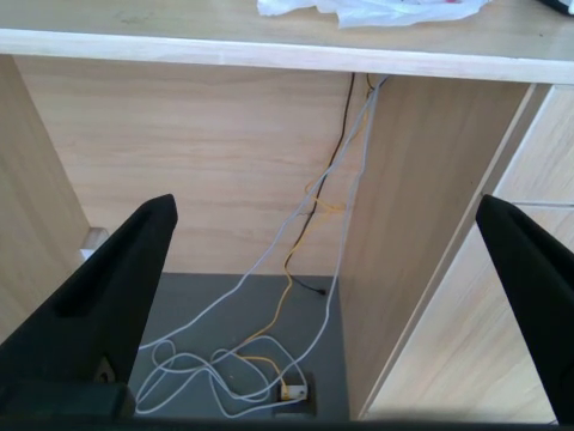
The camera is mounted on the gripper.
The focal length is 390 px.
From the viewpoint of this photo, the surface at (208, 394) is 1.065 meters away.
Relative to the camera, the surface at (144, 20) sits at a depth of 0.310 meters.
The surface at (544, 302) lies at roughly 0.096 meters from the camera.
In camera coordinates, the surface at (278, 117) has a depth of 0.894 meters.
The front-to-back separation from the surface at (541, 188) back to the surface at (458, 248) is 0.073 meters.
